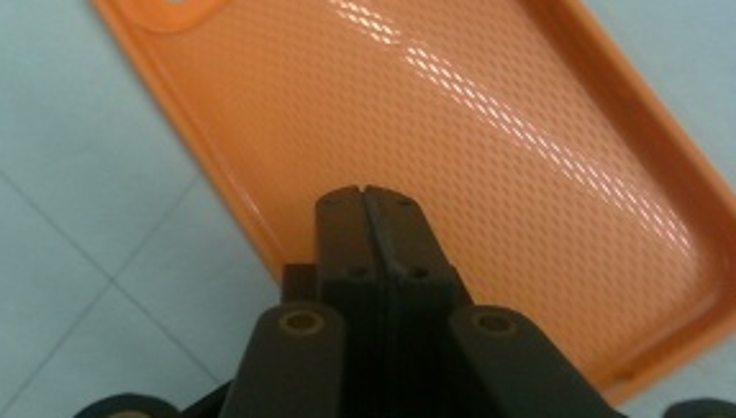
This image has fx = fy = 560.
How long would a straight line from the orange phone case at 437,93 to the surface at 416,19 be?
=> ~1.6 cm
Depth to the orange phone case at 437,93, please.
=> ~11.7 cm
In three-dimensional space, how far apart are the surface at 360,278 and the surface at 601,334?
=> ~6.0 cm
